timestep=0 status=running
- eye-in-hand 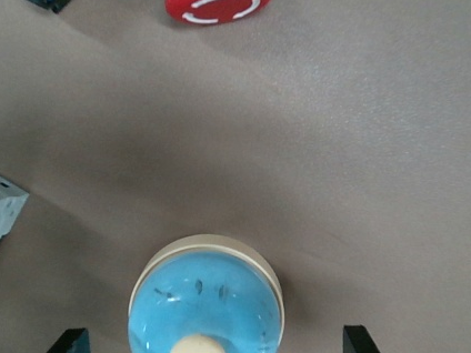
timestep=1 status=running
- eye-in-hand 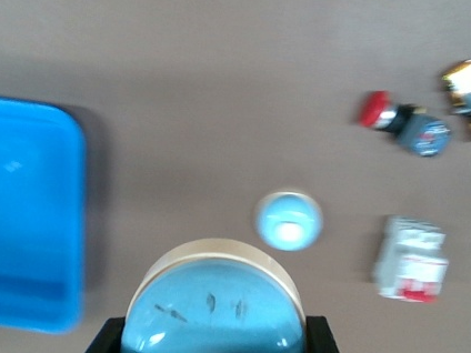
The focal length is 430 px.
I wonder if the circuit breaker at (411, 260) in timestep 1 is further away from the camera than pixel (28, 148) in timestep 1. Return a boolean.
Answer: False
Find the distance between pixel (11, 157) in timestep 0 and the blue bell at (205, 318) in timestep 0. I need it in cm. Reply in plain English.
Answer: From pixel (11, 157) in timestep 0 to the blue bell at (205, 318) in timestep 0 it is 10.4 cm.
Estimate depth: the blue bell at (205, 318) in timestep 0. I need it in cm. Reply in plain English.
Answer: The depth of the blue bell at (205, 318) in timestep 0 is 14.8 cm.
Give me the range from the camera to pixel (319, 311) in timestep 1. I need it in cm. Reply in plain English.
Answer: The camera sees pixel (319, 311) in timestep 1 at a depth of 49.0 cm.
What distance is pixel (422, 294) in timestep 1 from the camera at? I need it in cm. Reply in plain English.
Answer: The distance between the lens and pixel (422, 294) in timestep 1 is 40.0 cm.
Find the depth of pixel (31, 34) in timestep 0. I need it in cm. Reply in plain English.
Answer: The image puts pixel (31, 34) in timestep 0 at a depth of 17.1 cm.
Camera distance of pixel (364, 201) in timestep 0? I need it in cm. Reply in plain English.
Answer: In camera coordinates, pixel (364, 201) in timestep 0 has a depth of 17.7 cm.
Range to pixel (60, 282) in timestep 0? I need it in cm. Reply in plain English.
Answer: The image puts pixel (60, 282) in timestep 0 at a depth of 18.6 cm.
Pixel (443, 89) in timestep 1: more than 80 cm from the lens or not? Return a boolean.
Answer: False
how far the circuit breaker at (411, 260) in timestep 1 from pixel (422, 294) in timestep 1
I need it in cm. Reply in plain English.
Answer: The distance separating the circuit breaker at (411, 260) in timestep 1 and pixel (422, 294) in timestep 1 is roughly 3.6 cm.
